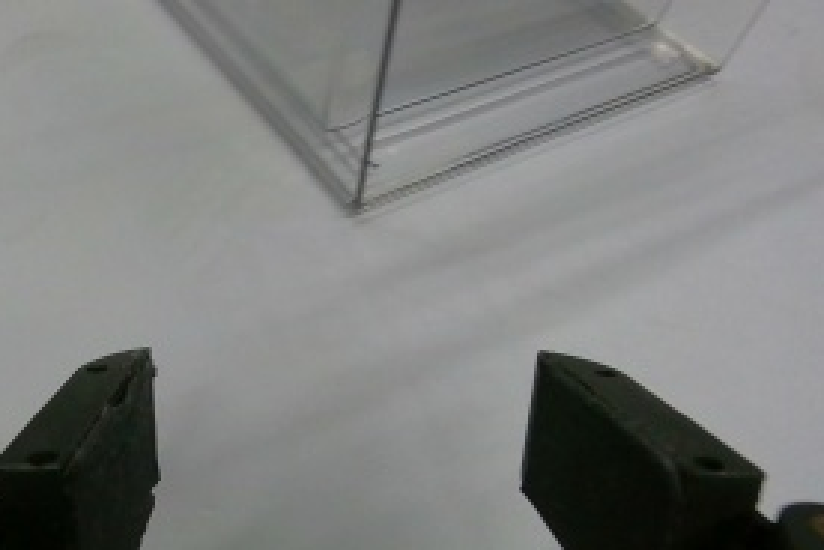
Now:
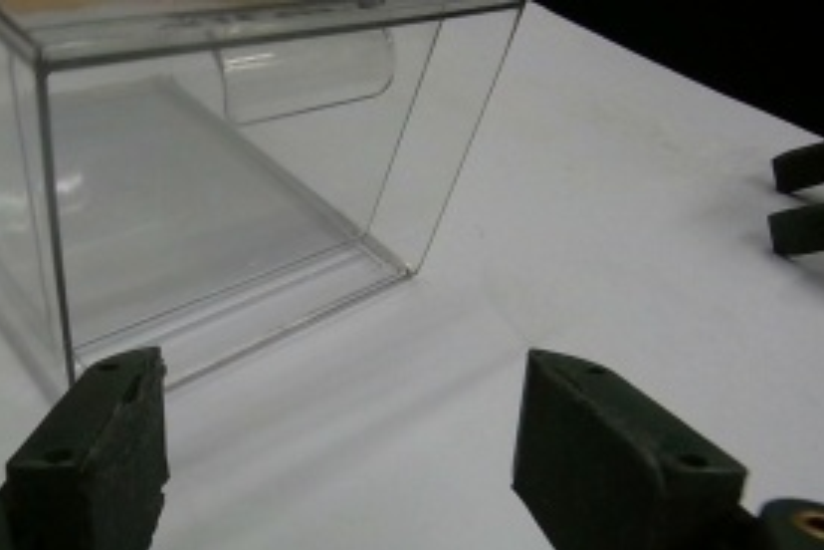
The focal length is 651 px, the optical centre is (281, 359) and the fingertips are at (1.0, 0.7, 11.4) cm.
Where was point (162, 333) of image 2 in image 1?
[420, 124]
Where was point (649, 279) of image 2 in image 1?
out of view
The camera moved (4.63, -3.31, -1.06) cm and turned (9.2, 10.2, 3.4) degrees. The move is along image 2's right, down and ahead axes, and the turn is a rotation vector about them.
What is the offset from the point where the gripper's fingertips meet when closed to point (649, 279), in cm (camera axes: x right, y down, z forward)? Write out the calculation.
Match in image 1: out of view, so can't triangulate
Estimated depth ~ 30.8 cm
Right of the camera ~ 17.6 cm
Down from the camera ~ -3.8 cm
From the fingertips = (right, down, depth) - fingertips = (17.6, -3.8, 30.8) - (1.0, 0.7, 11.4) = (16.6, -4.5, 19.4) cm
Is that point where the fingertips would close? no
